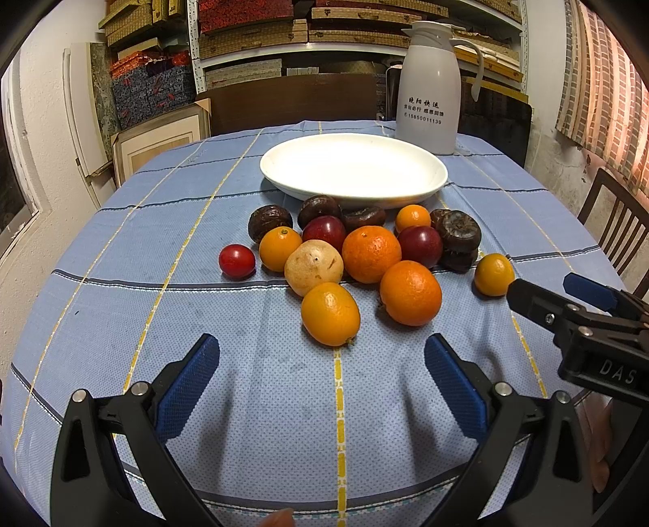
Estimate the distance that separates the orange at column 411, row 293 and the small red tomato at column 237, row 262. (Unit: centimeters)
13.3

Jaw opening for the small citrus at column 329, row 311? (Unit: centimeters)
4.0

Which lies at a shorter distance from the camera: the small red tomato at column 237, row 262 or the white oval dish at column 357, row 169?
small red tomato

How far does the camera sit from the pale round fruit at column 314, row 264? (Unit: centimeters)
17.1

